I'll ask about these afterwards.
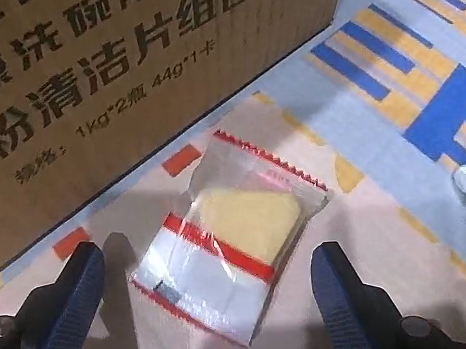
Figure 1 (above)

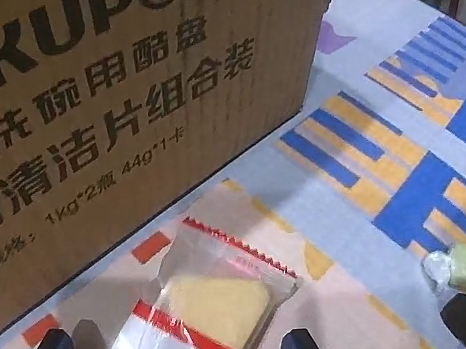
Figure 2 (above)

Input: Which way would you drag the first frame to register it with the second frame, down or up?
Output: down
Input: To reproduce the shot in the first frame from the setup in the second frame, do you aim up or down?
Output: down
